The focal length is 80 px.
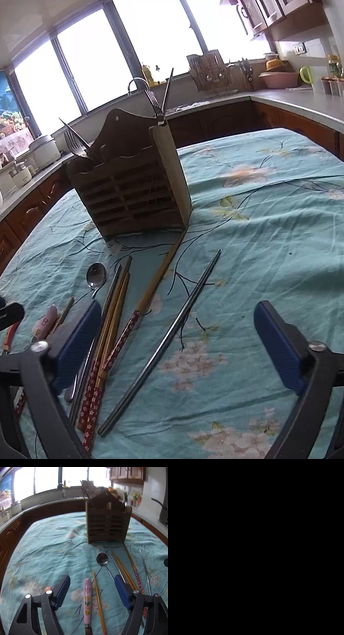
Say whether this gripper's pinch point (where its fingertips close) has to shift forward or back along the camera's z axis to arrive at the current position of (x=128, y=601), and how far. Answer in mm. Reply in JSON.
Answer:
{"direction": "back", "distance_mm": 68}

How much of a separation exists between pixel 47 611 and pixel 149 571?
0.296 meters

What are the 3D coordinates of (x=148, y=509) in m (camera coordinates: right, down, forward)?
(0.806, -0.561, 0.699)

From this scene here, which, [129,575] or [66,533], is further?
[66,533]

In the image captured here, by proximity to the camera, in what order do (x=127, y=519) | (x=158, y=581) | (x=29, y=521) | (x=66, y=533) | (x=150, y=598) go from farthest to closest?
(x=29, y=521)
(x=66, y=533)
(x=127, y=519)
(x=158, y=581)
(x=150, y=598)

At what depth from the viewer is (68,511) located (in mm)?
1087

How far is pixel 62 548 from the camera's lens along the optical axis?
11.38 inches

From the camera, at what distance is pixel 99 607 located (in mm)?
145

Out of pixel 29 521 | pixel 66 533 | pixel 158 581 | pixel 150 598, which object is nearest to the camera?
pixel 150 598

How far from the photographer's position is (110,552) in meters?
0.274

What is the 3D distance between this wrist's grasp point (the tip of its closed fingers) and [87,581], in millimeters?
66

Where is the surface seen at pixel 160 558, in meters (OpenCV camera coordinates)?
(0.338, 0.031, 0.239)

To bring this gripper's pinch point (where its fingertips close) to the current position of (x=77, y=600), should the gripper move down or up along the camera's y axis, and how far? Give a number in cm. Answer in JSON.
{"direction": "down", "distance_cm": 7.4}

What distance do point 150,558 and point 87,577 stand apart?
26.6cm

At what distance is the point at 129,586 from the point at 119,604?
4.28 inches

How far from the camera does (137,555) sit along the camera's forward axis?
261mm

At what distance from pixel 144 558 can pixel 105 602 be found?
22.4cm

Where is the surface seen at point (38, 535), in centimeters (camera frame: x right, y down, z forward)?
(-23.9, -8.1, 37.5)

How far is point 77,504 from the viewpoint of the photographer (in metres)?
1.036

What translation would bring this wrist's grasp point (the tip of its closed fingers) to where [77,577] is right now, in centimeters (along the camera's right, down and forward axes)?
(-3.0, 3.0, 8.0)

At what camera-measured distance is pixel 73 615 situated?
0.437 ft

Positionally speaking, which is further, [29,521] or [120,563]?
[29,521]

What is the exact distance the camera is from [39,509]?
1.002 m

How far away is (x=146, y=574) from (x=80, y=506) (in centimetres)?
115.2

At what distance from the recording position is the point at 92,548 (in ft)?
0.952

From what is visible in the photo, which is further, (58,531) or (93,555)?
(58,531)

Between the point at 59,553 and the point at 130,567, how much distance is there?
0.790 feet
